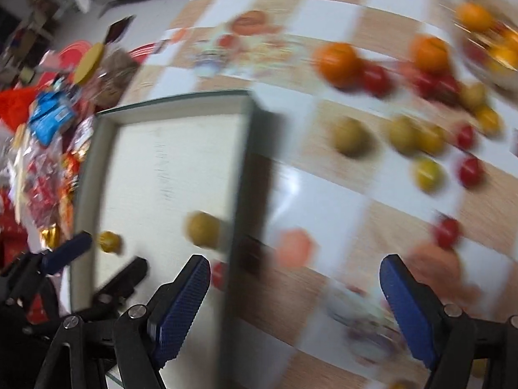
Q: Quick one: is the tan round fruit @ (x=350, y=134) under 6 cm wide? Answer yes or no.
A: yes
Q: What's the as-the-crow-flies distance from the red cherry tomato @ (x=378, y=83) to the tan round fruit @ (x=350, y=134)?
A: around 5.2 cm
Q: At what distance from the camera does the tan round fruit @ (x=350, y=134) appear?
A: around 17.1 cm
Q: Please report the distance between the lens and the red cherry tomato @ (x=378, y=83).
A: around 17.9 cm
